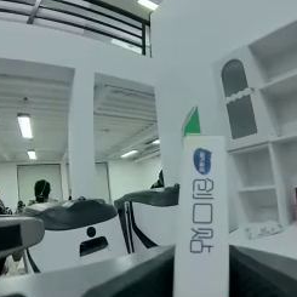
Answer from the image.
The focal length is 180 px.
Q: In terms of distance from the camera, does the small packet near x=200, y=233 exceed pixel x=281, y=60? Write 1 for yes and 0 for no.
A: 0
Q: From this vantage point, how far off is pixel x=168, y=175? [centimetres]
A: 214.5 centimetres.
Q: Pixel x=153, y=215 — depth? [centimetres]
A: 125.2 centimetres.
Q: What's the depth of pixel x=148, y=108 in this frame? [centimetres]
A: 371.2 centimetres.
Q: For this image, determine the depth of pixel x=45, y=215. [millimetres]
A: 922 millimetres.
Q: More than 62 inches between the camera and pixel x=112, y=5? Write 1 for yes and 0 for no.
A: 1
